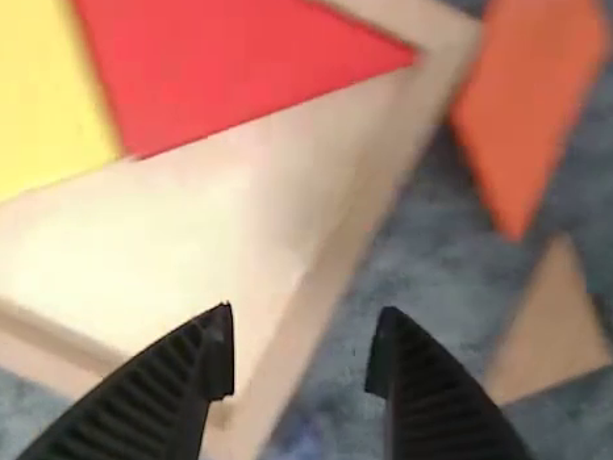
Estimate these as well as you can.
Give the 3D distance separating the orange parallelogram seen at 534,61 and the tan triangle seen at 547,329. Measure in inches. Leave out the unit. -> 2.5
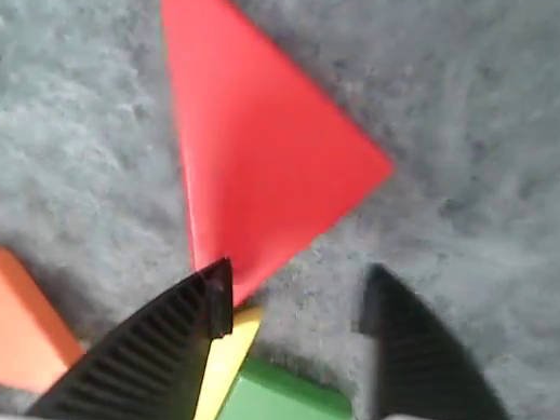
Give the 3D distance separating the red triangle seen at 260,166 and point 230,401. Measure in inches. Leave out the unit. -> 2.8
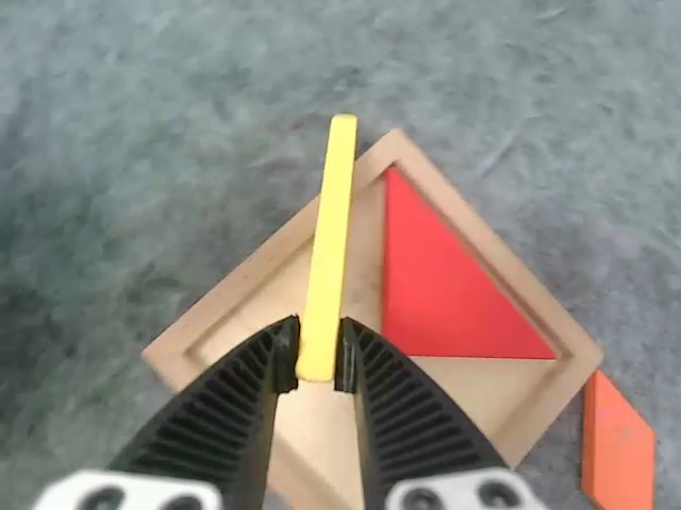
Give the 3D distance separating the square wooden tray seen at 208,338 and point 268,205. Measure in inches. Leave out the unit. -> 2.0
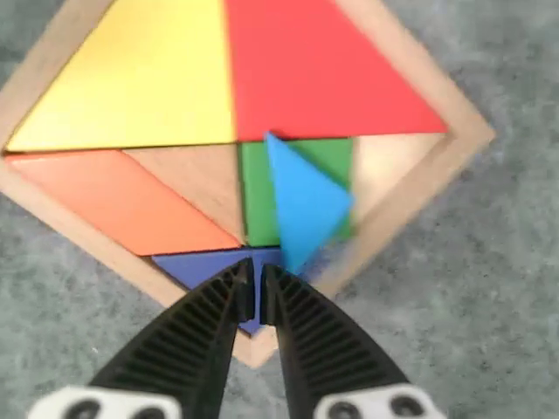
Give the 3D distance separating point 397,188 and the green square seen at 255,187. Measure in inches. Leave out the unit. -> 2.0
